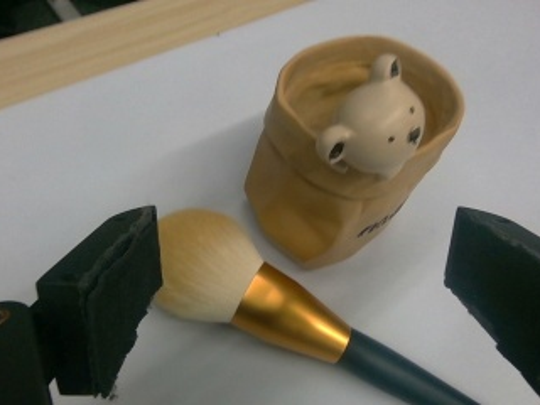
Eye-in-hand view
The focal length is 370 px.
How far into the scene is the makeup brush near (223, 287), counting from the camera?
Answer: About 5.8 in.
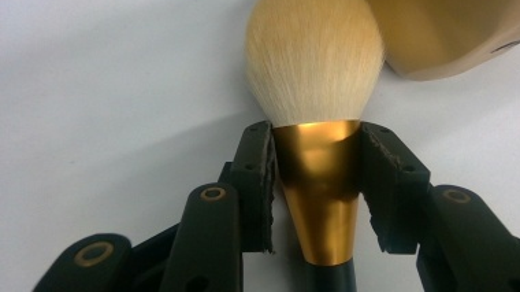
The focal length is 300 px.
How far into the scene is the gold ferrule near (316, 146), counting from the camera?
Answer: About 3.3 in.
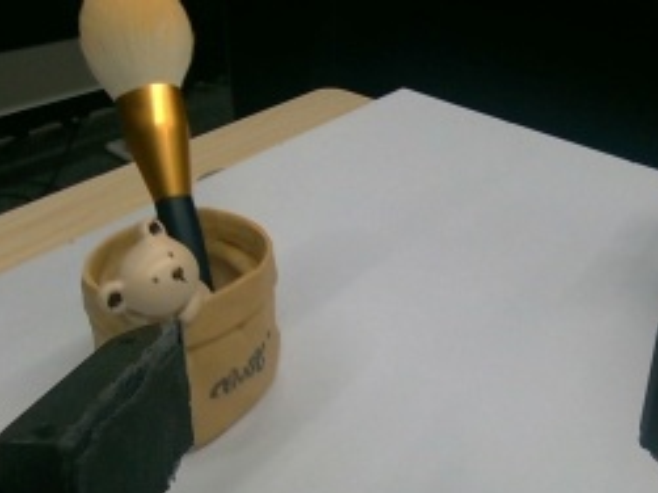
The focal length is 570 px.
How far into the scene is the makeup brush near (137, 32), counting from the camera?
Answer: About 9.0 in.
